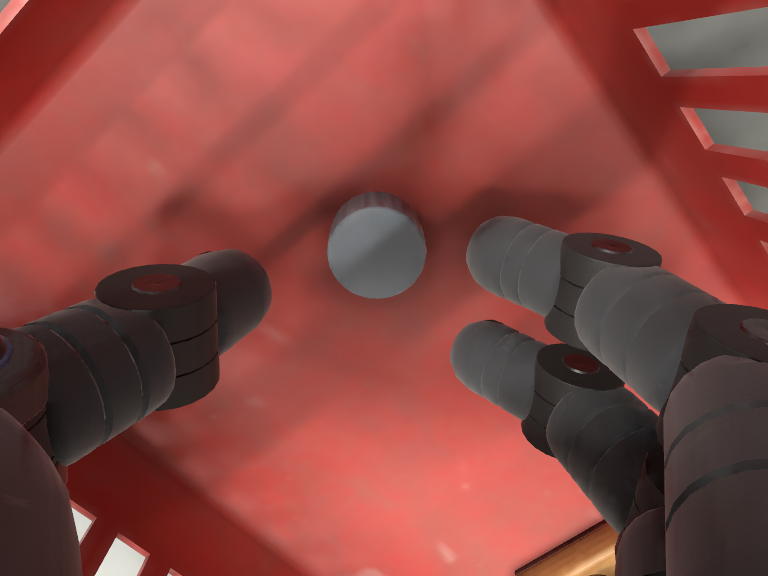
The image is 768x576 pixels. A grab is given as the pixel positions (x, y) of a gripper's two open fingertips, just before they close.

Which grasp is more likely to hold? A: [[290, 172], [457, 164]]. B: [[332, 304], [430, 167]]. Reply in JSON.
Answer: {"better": "B", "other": "slips"}

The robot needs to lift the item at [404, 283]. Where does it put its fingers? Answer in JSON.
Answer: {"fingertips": [[297, 241], [455, 236]]}

